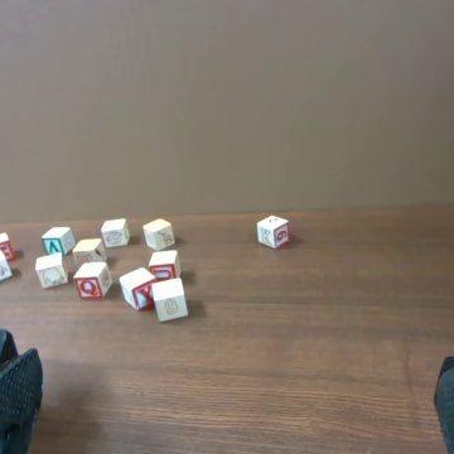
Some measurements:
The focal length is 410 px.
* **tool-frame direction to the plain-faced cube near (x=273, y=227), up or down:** down
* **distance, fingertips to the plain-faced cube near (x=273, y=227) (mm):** 431
